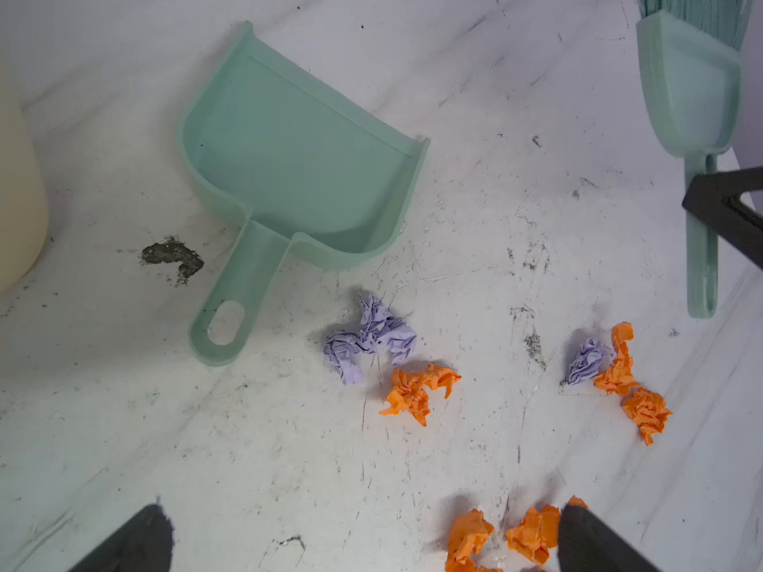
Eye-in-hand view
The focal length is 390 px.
**Question:** If the arm is centered on the dustpan at <298, 166> and needs to be centered on the dark blotch at <173, 258>, does it move right or left in the camera view?
**Answer:** left

**Question:** If a bug swapped left and right in a detector, which object would it wrongly call the left one, the lilac wad at <373, 336> or the dark blotch at <173, 258>?
**Answer:** the lilac wad

**Question:** With pixel x growing to the right, is the gripper's x-coordinate smaller or larger than the dustpan at <298, 166>'s in the camera image?
**Answer:** larger

